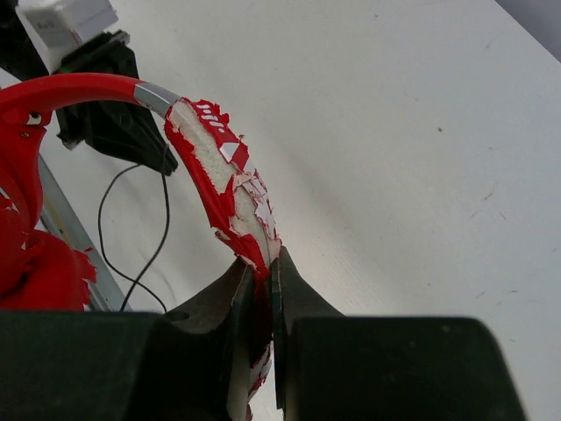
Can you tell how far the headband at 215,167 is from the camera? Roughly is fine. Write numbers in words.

Eleven centimetres.

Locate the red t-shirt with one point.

Not in this picture.

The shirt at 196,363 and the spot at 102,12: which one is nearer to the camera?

Not in the image.

